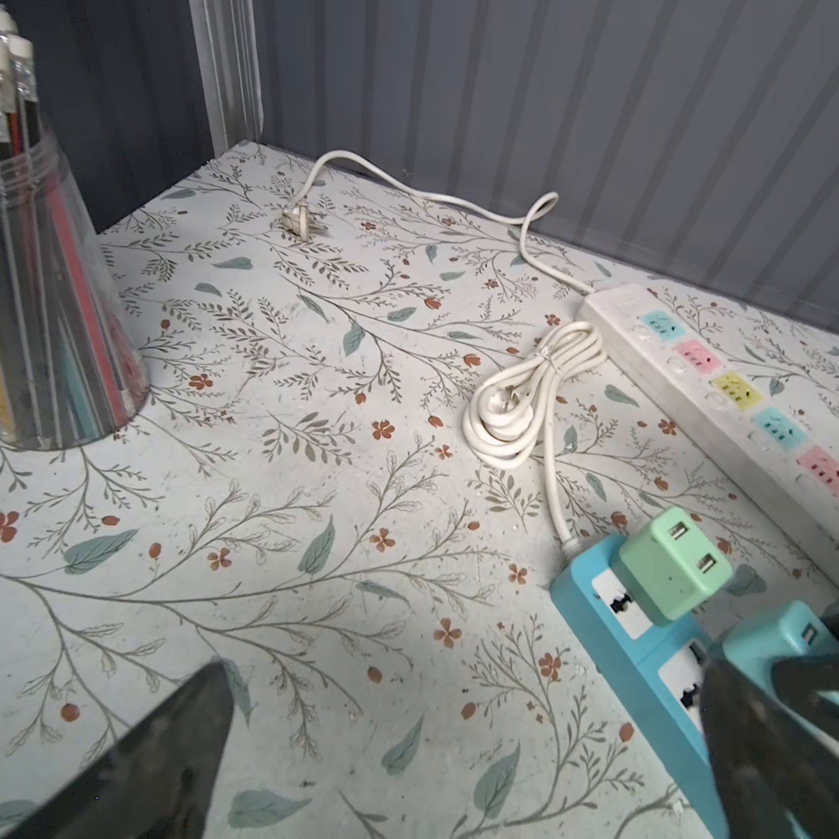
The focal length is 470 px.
1. Suppose the blue power strip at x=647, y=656 stays put and the gripper edges left from the camera's view. Does the gap between them shrink?
no
2. Taking the green USB charger as zero, is the gripper's sideways error toward the camera's right or left?
left
